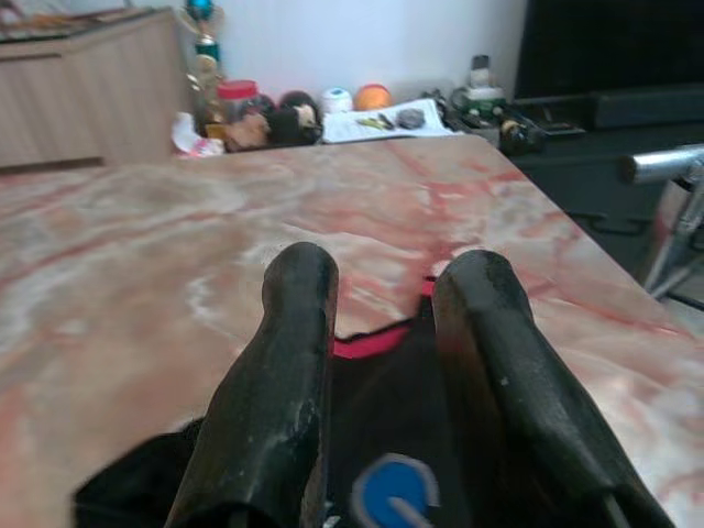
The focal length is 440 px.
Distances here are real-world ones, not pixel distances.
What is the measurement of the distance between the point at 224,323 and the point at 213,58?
33.67 inches

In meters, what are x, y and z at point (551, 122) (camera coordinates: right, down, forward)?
(0.420, -0.302, 0.940)

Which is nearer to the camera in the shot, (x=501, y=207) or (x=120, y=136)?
(x=501, y=207)

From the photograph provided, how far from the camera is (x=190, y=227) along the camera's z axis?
40.8 centimetres

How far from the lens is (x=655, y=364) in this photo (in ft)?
0.779

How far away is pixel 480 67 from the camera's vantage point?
41.19 inches

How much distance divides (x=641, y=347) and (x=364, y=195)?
273mm

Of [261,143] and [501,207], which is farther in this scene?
[261,143]

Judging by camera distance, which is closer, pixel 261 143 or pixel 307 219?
pixel 307 219

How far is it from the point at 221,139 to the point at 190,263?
68.0 cm

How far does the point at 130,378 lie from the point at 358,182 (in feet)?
0.986

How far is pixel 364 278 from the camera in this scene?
31.8 centimetres

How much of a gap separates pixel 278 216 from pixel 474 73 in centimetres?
84.0

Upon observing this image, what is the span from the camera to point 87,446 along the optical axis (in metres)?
0.211

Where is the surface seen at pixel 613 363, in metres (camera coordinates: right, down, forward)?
(0.141, 0.055, 0.240)

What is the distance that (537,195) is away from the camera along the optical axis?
425 millimetres

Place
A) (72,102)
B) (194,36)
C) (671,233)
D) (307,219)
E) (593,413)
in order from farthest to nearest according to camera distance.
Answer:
(194,36), (72,102), (307,219), (671,233), (593,413)

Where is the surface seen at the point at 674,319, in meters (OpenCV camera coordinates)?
(0.193, 0.034, 0.265)

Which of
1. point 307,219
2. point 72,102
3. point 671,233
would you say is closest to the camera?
point 671,233

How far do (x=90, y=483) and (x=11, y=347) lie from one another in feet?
0.495

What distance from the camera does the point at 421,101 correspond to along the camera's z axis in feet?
3.233

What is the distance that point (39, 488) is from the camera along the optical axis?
0.634ft

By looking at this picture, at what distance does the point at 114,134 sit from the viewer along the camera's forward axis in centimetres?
60.4
